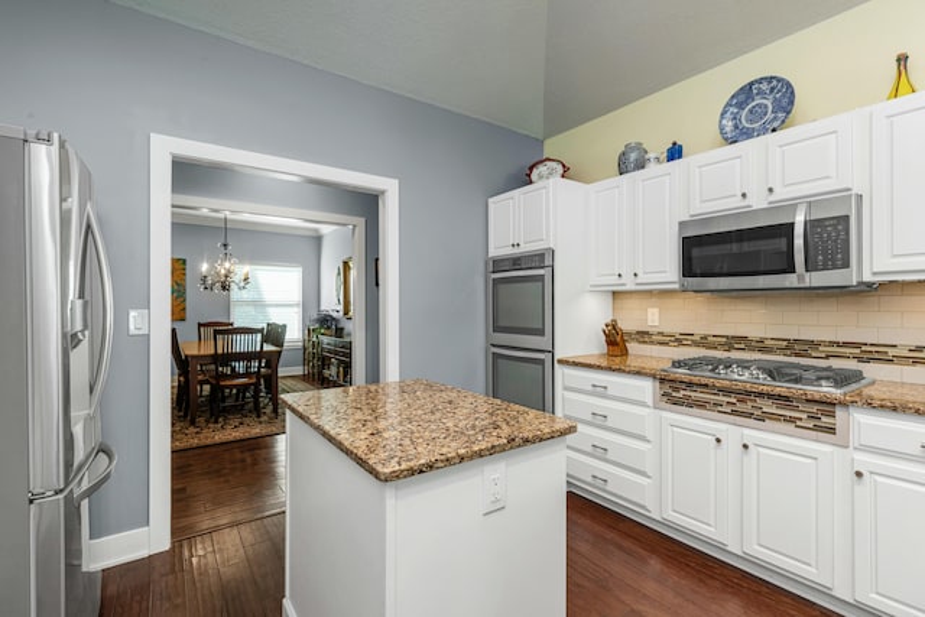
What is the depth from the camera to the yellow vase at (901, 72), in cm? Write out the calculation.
Edge pixels: (897, 54), (905, 95)
True size across the view ≈ 18.7 cm
Size in the image = √((905 − 897)² + (95 − 54)²) = 42 px
Focal length ≈ 430 px
Distance from the camera = focal length × true size ÷ size in the image = 430 × 18.7 ÷ 42 = 191.5 cm
